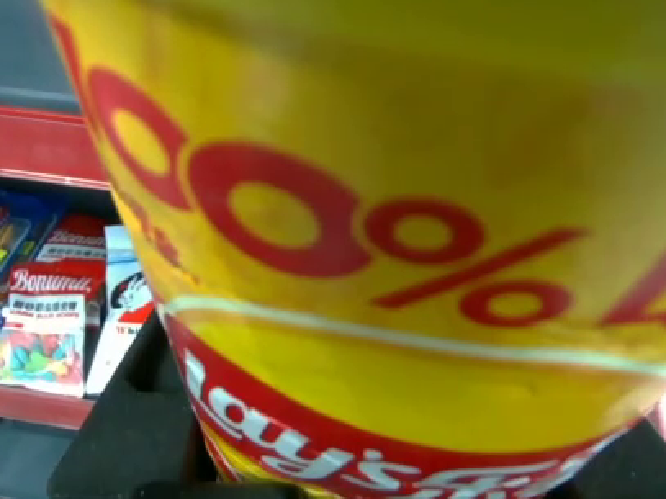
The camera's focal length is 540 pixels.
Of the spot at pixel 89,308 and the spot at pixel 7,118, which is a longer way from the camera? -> the spot at pixel 89,308
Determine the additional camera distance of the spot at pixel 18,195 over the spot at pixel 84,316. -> ~0.124 m
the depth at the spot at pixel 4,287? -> ~0.682 m
